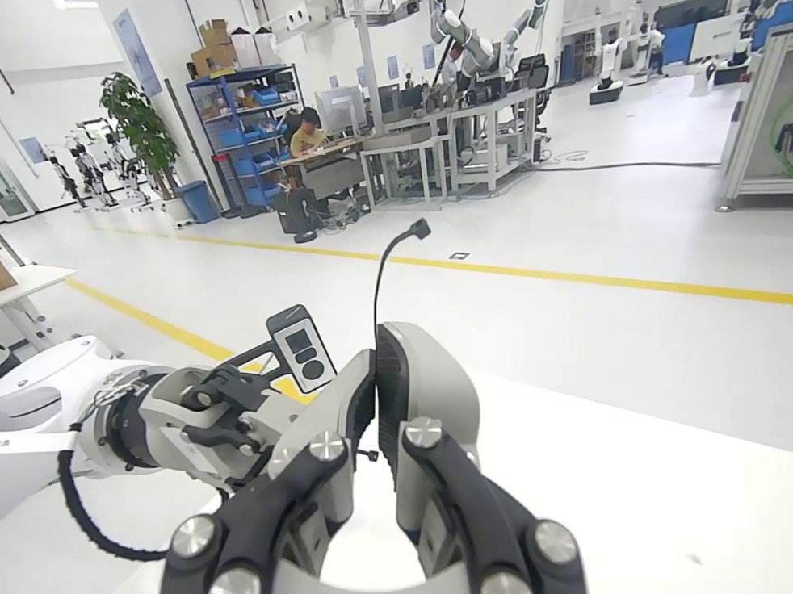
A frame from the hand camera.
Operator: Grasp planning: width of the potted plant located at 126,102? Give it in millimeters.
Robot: Somewhere near 514mm.
